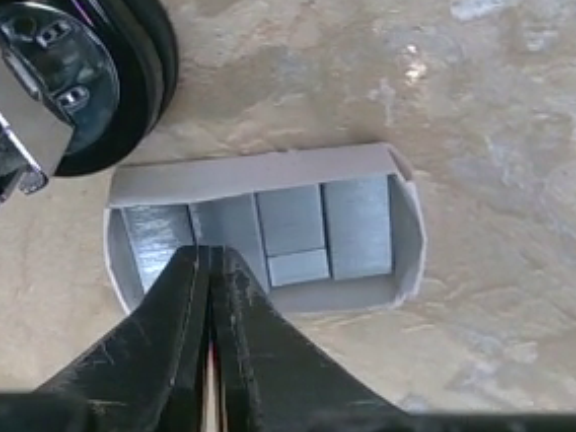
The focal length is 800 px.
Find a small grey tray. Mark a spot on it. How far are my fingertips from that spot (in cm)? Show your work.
Where the fingertips would meet: pixel (209, 264), depth ≈ 14.9 cm
Small grey tray: pixel (325, 222), depth ≈ 15.7 cm
Ahead = object depth - fingertip depth = 15.7 - 14.9 = 0.8 cm
Right of the fingertips ≈ 2.3 cm
Down from the fingertips ≈ -0.7 cm
Straight-line distance = √(ahead² + right² + down²) = √(0.8² + 2.3² + (-0.7)²) = 2.5 cm
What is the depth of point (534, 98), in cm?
14.6
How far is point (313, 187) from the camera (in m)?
0.15
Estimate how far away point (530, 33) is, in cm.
13.9
